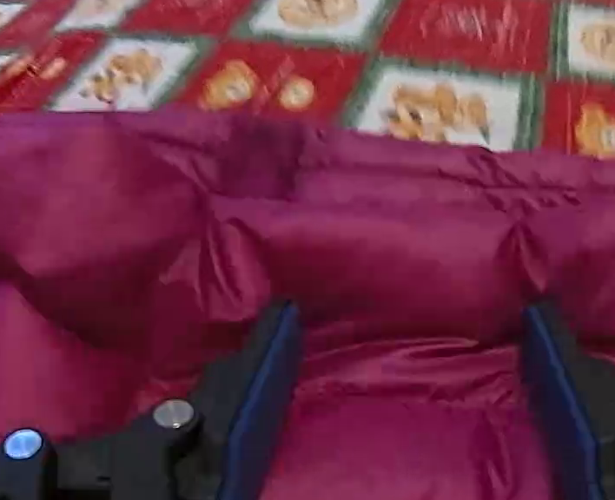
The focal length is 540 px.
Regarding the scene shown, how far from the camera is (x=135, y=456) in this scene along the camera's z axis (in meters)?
0.072

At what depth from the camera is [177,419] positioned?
0.080 metres

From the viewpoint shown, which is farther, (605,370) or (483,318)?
(483,318)

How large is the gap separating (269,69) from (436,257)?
0.184m

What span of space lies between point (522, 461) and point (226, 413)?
0.186ft

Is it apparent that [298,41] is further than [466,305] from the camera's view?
Yes

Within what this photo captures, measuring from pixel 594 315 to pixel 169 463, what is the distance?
96 millimetres

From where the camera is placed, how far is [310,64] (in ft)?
0.853

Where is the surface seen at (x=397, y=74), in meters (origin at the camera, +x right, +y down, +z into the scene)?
(0.042, -0.084, 0.243)

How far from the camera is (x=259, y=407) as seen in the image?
0.291ft

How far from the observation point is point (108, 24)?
34.3 cm

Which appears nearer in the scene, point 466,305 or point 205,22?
point 466,305

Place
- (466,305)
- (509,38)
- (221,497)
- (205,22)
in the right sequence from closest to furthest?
1. (221,497)
2. (466,305)
3. (509,38)
4. (205,22)

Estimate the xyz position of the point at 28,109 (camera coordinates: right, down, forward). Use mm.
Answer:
(-176, -79, 291)

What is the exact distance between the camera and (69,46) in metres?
0.334

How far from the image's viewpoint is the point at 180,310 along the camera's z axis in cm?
11.8

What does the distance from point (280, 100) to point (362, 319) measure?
15.3 cm

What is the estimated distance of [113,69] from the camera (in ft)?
0.987

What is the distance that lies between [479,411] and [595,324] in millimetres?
35

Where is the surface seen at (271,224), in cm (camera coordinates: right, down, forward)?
(-0.8, -0.6, 12.2)

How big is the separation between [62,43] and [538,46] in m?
0.319

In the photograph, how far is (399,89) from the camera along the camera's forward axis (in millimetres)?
235

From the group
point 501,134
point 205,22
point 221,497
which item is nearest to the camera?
point 221,497
